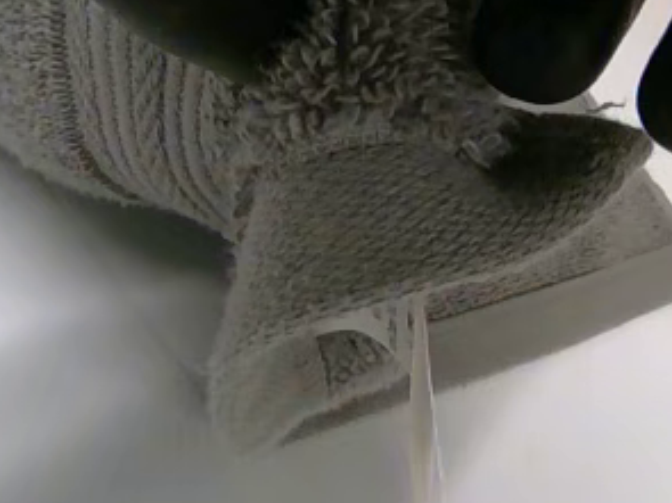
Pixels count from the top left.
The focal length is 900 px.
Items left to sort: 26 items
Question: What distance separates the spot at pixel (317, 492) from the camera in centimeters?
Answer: 22.6 cm.

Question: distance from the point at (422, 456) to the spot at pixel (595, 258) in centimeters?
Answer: 13.2 cm.

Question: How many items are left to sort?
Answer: 26 items

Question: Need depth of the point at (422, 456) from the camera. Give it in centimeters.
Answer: 23.6 cm.

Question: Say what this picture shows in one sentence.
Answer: It shows a close-up of grey knitted fabric, with dark gripper fingers at the top and a thin pale strip below it.

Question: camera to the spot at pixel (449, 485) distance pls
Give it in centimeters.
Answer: 24.5 cm.

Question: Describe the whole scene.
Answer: A bunched piece of grey knitted fabric, which looks like a sock, fills much of the view, with ribbing on one part and fuzzy loops on another. Dark, rounded gripper fingers reach in from the top edge. A thin, pale strip hangs down below the fabric, against a light background.

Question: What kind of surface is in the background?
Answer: It is a plain, pale surface that looks white or light grey.

